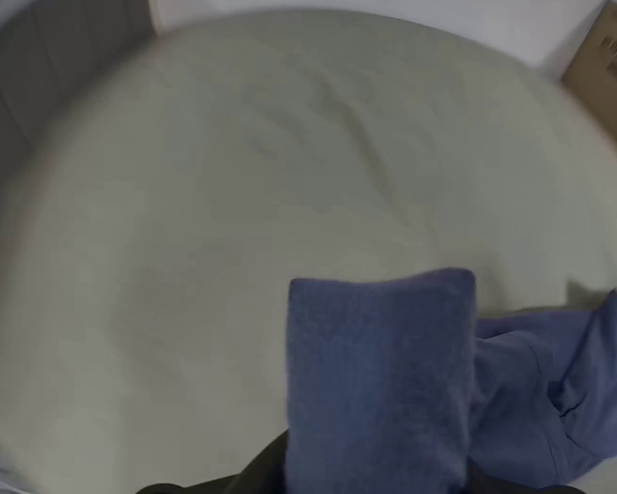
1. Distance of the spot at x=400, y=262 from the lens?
Estimated at 20.0 cm.
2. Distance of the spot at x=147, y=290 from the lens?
Estimated at 20.1 cm.
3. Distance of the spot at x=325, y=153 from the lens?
Estimated at 26.4 cm.
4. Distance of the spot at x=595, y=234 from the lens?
Estimated at 21.1 cm.
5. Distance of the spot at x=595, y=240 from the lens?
Estimated at 20.6 cm.
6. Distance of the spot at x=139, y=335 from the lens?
Estimated at 18.3 cm.
